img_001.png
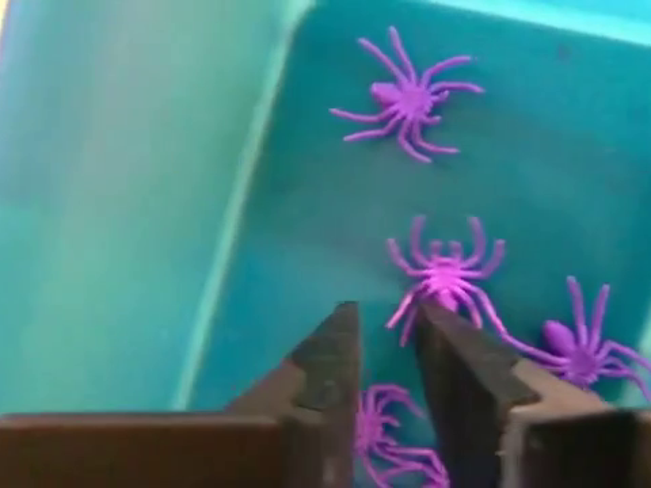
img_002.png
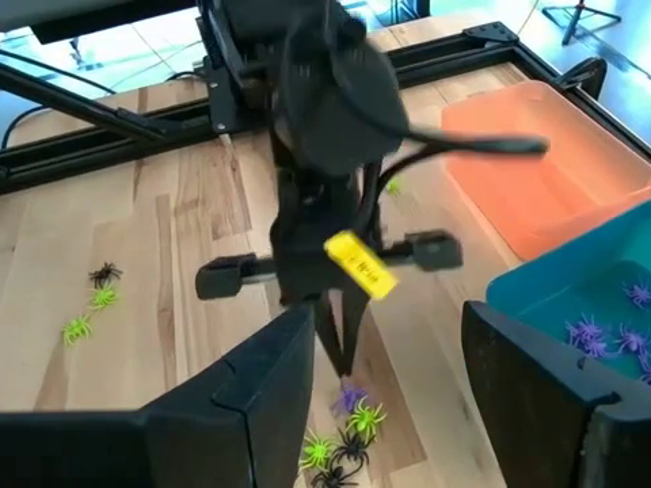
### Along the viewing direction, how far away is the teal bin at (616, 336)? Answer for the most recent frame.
337 millimeters

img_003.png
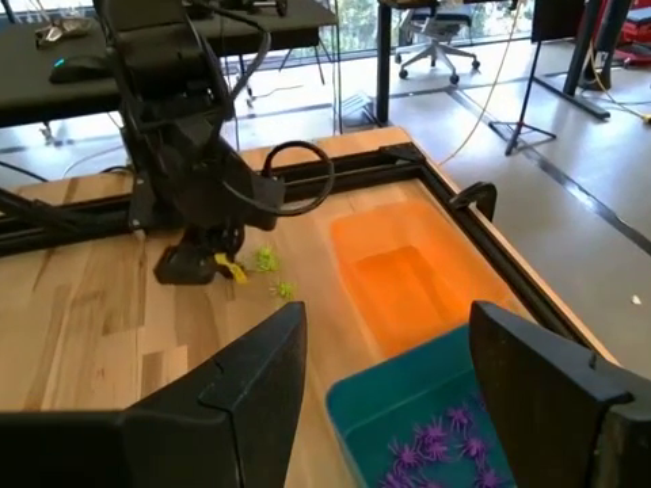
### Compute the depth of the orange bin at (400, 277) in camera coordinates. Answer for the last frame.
523 millimeters

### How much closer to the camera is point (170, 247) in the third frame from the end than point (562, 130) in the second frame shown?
342 millimeters

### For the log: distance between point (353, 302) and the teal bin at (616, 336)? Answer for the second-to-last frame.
221 millimeters

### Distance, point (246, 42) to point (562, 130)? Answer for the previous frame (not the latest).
358 millimeters

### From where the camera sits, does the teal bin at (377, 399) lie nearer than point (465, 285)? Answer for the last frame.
yes

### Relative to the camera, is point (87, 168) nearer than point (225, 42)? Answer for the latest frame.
no

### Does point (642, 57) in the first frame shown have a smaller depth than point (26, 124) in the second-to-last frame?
yes

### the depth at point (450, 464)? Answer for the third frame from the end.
82 millimeters

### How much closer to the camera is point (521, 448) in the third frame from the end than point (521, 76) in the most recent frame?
3198 millimeters

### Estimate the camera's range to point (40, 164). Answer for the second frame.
585 millimeters

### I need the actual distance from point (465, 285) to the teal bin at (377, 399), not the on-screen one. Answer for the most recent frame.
193 millimeters

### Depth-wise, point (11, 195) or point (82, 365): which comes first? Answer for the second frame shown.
point (82, 365)

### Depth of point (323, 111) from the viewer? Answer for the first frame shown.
116 millimeters

